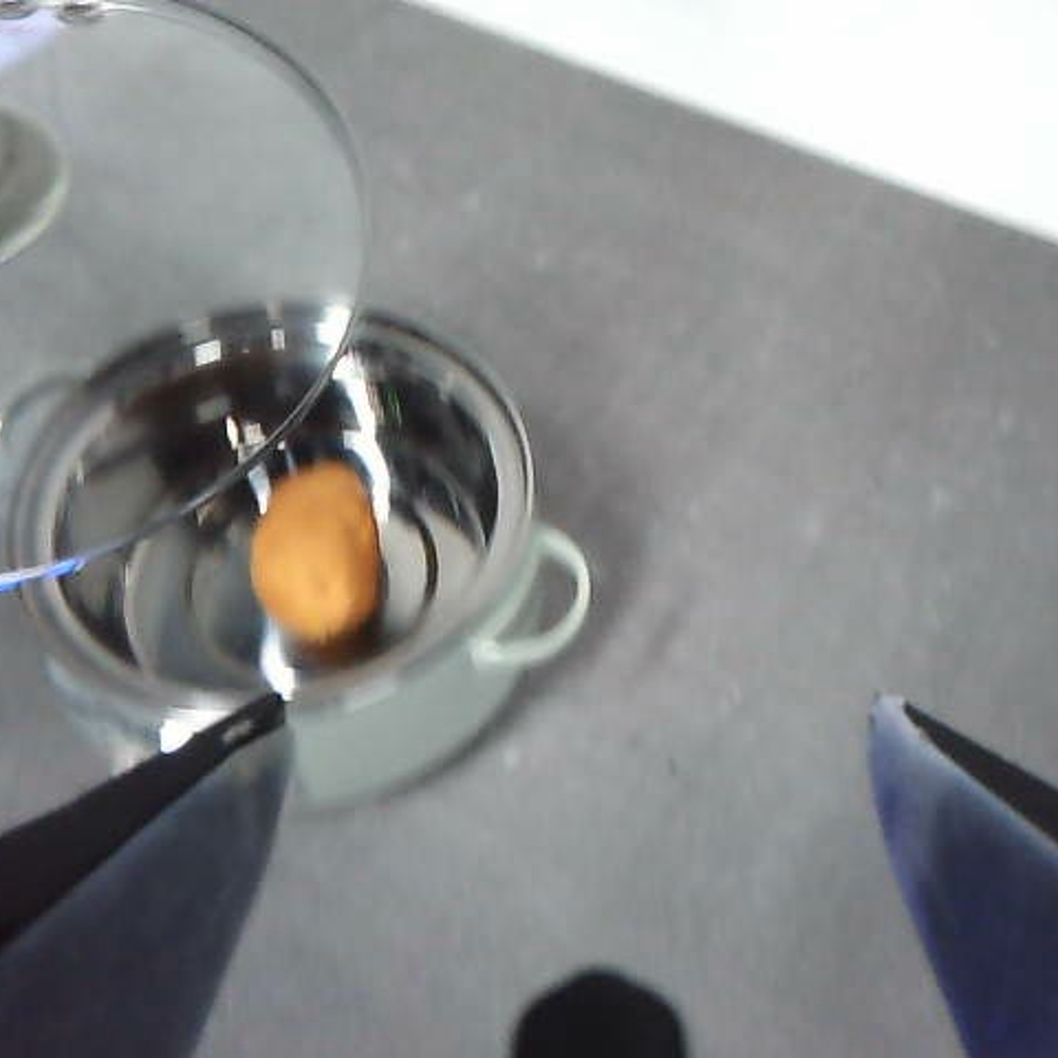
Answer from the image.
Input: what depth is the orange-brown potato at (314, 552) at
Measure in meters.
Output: 0.475 meters
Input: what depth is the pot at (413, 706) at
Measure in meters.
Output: 0.437 meters
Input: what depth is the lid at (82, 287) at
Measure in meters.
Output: 0.701 meters
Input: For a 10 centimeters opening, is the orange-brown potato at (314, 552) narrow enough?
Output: Yep
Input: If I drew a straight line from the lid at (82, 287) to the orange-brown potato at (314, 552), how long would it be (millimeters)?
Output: 365 millimeters
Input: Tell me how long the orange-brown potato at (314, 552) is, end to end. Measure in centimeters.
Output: 9.9 centimeters
